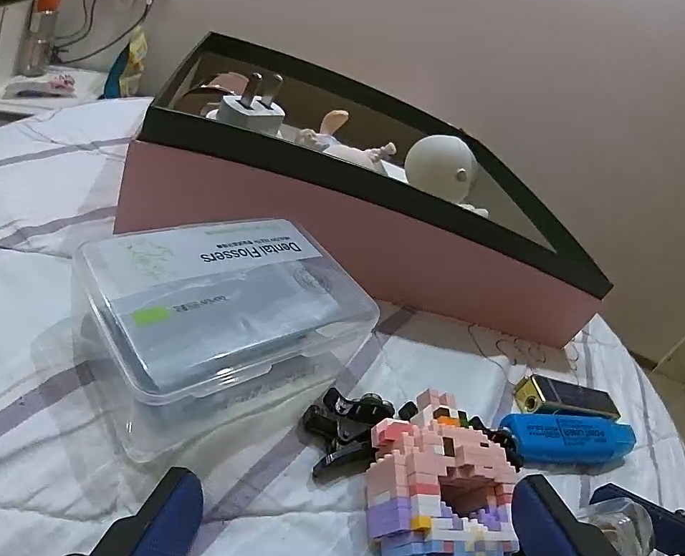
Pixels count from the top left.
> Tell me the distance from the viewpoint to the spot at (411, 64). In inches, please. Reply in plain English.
Estimated at 50 inches.
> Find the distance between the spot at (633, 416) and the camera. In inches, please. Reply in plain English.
Approximately 10 inches.
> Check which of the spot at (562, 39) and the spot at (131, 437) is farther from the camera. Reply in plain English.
The spot at (562, 39) is further.
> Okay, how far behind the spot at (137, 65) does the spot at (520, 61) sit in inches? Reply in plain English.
Roughly 12 inches.
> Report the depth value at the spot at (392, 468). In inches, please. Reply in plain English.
I'd say 4 inches.
